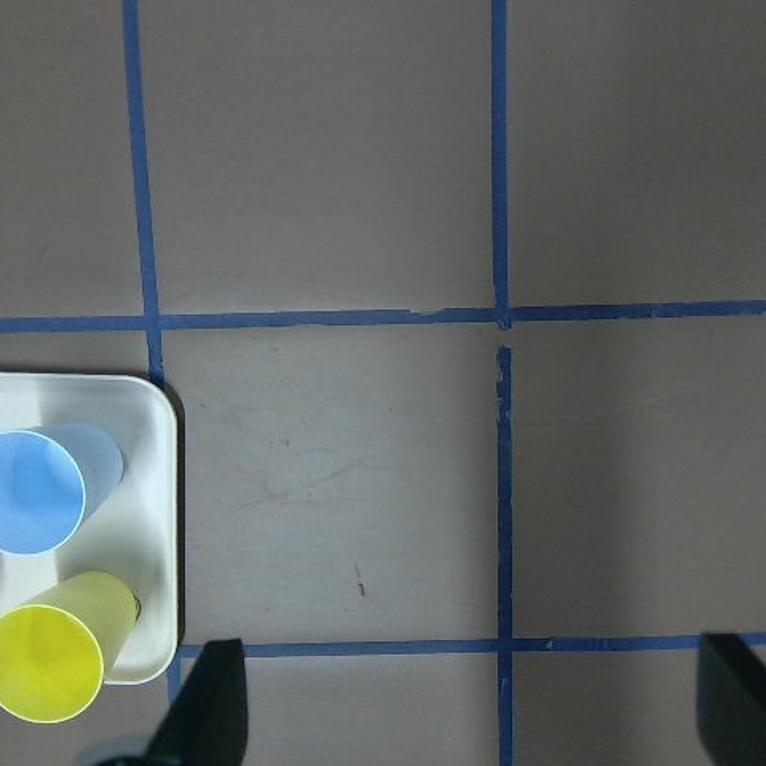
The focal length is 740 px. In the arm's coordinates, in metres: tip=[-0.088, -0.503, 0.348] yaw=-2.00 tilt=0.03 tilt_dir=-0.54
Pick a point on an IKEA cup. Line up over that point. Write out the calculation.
IKEA cup: pixel (34, 482)
Going straight down, the gripper lands at: (430, 425)
Offset right in the image ~ -0.269 m
Offset up in the image ~ -0.031 m
Image right, in the arm's axes = (cos(yaw), sin(yaw)) = (cos(-2.00), sin(-2.00)) = (-0.416, -0.909)
Image up, in the arm's axes = (-sin(yaw), cos(yaw)) = (0.909, -0.416)
Move = offset right * image right + offset up * image up = -0.269 * (-0.416, -0.909) + (-0.031) * (0.909, -0.416) = (0.084, 0.257) m
New position = tip + move = (-0.088, -0.503) + (0.084, 0.257) = (-0.004, -0.246) m
Distance to move = sqrt(0.084**2 + 0.257**2) = 0.270 m
Lined up to begin with (within 0.02 m)? 0.270 >= 0.02, so no
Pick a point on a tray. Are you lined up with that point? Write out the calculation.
Tray: pixel (126, 541)
Going straight down, the gripper lands at: (430, 425)
Offset right in the image ~ -0.218 m
Offset up in the image ~ -0.080 m
Image right, in the arm's axes = (cos(yaw), sin(yaw)) = (cos(-2.00), sin(-2.00)) = (-0.416, -0.909)
Image up, in the arm's axes = (-sin(yaw), cos(yaw)) = (0.909, -0.416)
Move = offset right * image right + offset up * image up = -0.218 * (-0.416, -0.909) + (-0.080) * (0.909, -0.416) = (0.018, 0.231) m
New position = tip + move = (-0.088, -0.503) + (0.018, 0.231) = (-0.070, -0.272) m
Distance to move = sqrt(0.018**2 + 0.231**2) = 0.232 m
Lined up (within 0.02 m)? 0.232 >= 0.02, so no
